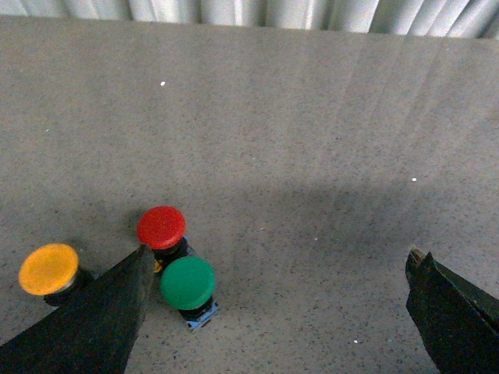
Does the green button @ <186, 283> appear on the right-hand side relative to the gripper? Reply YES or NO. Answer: NO
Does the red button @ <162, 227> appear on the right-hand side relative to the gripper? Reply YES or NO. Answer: NO
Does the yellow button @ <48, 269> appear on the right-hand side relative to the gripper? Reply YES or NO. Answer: NO
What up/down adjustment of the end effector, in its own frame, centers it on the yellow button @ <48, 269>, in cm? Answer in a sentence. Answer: Shift 8.2 cm down.
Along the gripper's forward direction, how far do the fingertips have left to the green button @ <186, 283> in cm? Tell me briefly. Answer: 7.5 cm forward.
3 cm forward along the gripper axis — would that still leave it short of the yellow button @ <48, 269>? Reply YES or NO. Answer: YES
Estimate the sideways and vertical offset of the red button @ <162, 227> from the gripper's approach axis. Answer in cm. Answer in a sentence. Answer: The gripper should go 7.6 cm left and 7.5 cm down.
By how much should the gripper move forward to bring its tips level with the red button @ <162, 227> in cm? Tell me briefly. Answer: Roughly 11.8 cm ahead of the tips.
